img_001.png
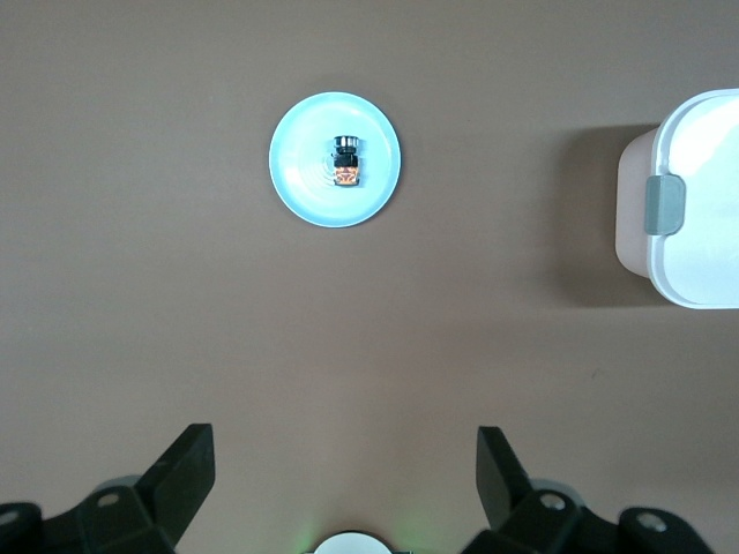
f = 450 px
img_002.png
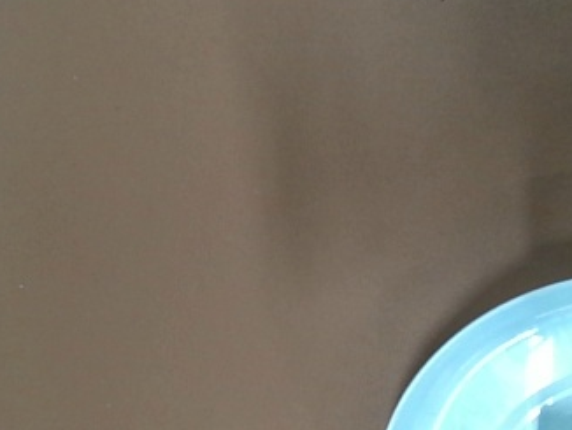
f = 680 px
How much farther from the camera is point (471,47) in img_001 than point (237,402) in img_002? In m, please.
0.329
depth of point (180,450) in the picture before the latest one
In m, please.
0.130
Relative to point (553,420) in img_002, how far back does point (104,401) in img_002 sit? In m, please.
0.077
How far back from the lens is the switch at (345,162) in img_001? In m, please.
0.615
